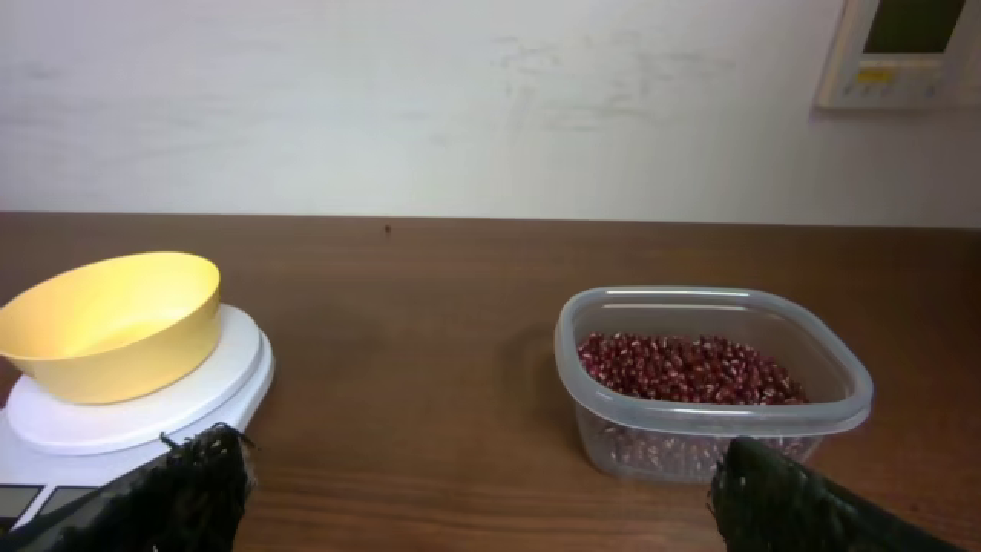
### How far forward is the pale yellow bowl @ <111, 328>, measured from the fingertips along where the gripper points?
roughly 8.8 inches

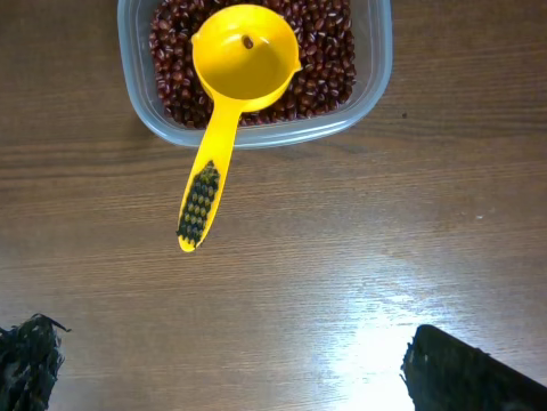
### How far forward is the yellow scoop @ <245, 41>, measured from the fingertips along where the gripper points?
roughly 7.8 inches

